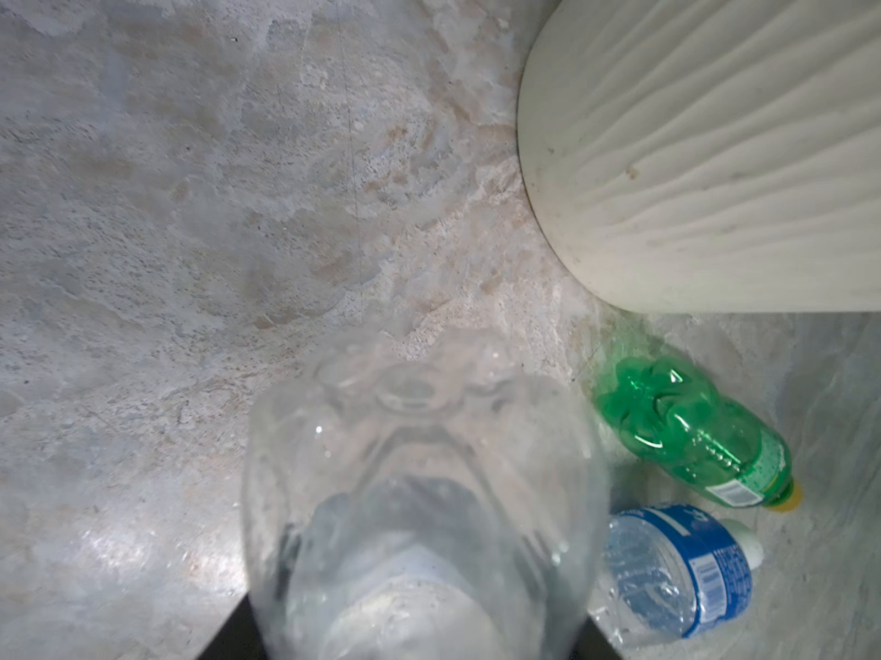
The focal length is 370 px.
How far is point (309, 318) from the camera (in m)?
0.20
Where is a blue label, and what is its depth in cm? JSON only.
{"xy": [706, 546], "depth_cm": 21.1}
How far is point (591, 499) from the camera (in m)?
0.25
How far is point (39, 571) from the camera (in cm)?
15.7
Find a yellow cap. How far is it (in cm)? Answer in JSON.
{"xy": [790, 502], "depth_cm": 25.3}
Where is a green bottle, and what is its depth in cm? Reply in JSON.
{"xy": [676, 422], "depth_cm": 22.0}
